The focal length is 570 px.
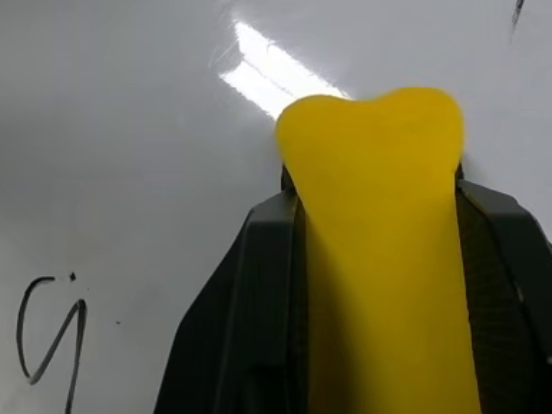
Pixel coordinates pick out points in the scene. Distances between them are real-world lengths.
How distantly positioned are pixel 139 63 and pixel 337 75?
0.153ft

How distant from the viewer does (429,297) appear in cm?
8.6

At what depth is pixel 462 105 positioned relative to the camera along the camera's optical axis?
0.389 feet

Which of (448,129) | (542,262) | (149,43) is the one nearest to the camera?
(542,262)

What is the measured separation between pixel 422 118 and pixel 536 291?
0.041 m

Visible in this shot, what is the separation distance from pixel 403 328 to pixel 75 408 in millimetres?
72

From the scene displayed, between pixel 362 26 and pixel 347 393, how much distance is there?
8.0 centimetres

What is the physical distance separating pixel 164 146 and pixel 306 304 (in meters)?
0.057

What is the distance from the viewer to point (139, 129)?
129 mm

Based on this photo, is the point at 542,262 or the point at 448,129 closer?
the point at 542,262

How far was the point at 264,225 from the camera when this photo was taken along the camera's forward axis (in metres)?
0.082

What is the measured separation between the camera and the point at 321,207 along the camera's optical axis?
0.311 ft

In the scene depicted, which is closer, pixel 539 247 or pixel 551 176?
pixel 539 247

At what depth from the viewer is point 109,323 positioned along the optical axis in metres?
0.122

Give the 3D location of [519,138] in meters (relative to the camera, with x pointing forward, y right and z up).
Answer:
(0.115, 0.051, 0.014)

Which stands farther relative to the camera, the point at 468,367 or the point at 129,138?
the point at 129,138

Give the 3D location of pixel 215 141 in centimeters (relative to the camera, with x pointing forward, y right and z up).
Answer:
(12.6, -1.3, 1.5)

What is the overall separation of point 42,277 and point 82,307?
0.012 meters

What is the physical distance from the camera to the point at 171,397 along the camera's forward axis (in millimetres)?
65

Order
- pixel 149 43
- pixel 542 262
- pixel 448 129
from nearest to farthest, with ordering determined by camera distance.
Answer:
pixel 542 262 < pixel 448 129 < pixel 149 43

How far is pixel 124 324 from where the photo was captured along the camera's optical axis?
121 millimetres

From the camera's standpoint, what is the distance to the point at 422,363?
8.4 cm

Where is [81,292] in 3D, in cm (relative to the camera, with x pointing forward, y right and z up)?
(12.4, -4.1, -1.8)
